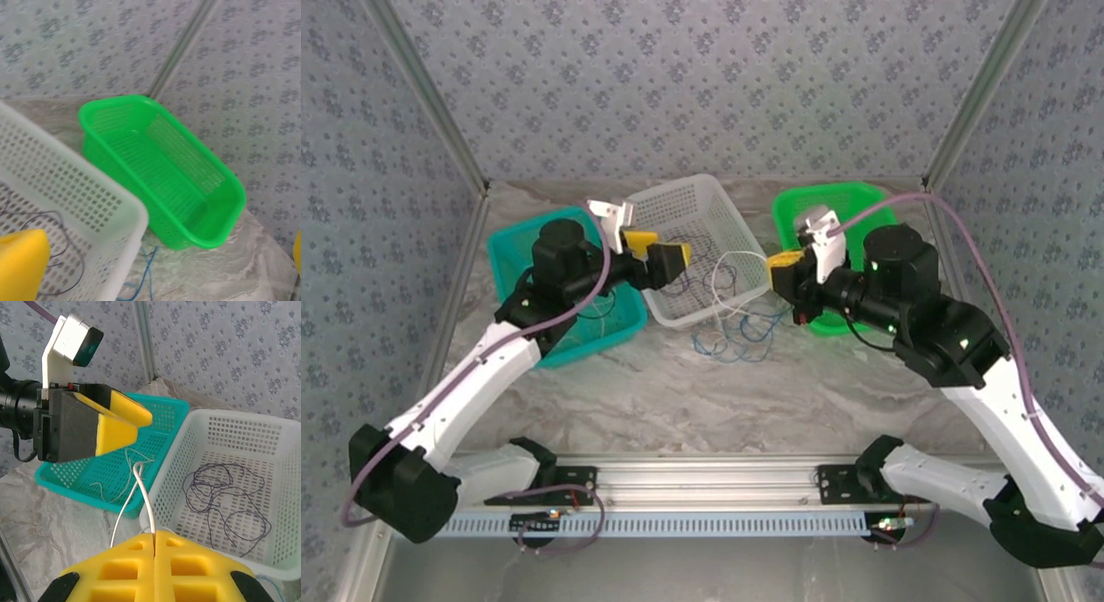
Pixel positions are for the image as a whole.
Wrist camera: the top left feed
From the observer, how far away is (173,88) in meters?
0.871

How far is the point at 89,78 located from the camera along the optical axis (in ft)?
2.241

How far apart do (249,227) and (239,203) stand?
6.28 inches

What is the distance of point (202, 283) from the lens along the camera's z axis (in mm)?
459

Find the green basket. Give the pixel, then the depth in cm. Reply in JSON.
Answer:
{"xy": [170, 169], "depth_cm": 64.0}

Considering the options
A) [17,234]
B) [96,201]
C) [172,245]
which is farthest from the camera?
[172,245]

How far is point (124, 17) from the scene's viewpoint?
0.602 m

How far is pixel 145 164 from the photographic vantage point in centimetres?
61.0

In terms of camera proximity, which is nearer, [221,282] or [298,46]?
[221,282]

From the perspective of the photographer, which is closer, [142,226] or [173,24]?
[142,226]

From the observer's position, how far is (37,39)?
51.1cm

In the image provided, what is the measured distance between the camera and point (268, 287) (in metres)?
0.530

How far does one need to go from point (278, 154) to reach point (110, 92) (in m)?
0.539

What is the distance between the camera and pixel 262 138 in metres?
0.704

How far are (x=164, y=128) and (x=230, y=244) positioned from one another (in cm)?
32.9

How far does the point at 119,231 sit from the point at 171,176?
0.884ft

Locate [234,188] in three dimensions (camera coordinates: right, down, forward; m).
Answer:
(0.201, 0.090, 0.573)

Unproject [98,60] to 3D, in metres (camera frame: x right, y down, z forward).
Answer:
(-0.135, -0.236, 0.655)
